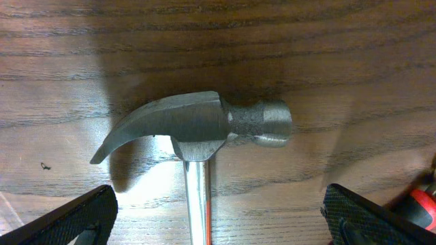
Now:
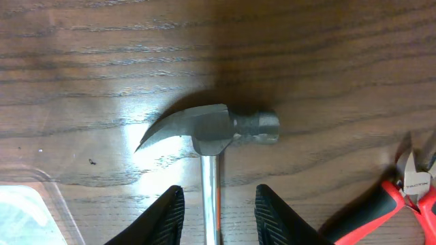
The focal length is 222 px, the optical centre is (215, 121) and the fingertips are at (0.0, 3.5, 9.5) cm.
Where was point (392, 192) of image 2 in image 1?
[426, 204]
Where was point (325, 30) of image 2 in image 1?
out of view
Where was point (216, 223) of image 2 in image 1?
[206, 239]
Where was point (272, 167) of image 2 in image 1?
[277, 173]
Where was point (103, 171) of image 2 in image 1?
[62, 178]
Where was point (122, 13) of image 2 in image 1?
out of view
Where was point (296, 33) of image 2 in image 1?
out of view
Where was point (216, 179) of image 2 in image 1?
[206, 189]
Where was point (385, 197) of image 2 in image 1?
[417, 208]
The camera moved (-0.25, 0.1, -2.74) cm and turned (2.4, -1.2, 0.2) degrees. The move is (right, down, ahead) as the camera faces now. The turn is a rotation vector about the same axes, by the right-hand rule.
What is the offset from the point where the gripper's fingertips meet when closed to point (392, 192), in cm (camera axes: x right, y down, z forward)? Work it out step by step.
Match in image 1: (426, 204)
Lens distortion: small
Without the rotation = (426, 204) rotated by (-2.4, 1.2, -0.2) degrees = (439, 216)
Parallax in x = 439 - 392 = 47 px
Pixels from centre = 439 - 215 = 224 px
Depth = (focal length * move right - pixels from centre * move ahead) / parallax = (222 * (-0.25) - 224 * (-2.74)) / 47 = (-55.5 - (-613.76)) / 47 = 558.26 / 47 = 11.9 cm
Right of the camera = (x - centre x) * depth / focal length = (392 - 215) * 11.9 / 222 = 9.5 cm
Down from the camera = (y - centre y) * depth / focal length = (192 - 121) * 11.9 / 222 = 3.8 cm
From the fingertips = (right, down, depth) - fingertips = (9.5, 3.8, 11.9) - (0.0, 3.5, 9.5) = (9.5, 0.3, 2.4) cm
Between the fingers? no
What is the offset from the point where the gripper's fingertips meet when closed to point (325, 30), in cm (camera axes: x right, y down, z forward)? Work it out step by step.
Match in image 1: out of view, so can't triangulate
Estimated depth ~ 9.2 cm
Right of the camera = (x - centre x) * depth / focal length = (325 - 215) * 9.2 / 222 = 4.6 cm
Down from the camera = (y - centre y) * depth / focal length = (30 - 121) * 9.2 / 222 = -3.8 cm
From the fingertips = (right, down, depth) - fingertips = (4.6, -3.8, 9.2) - (0.0, 3.5, 9.5) = (4.6, -7.3, -0.3) cm
Between the fingers? no
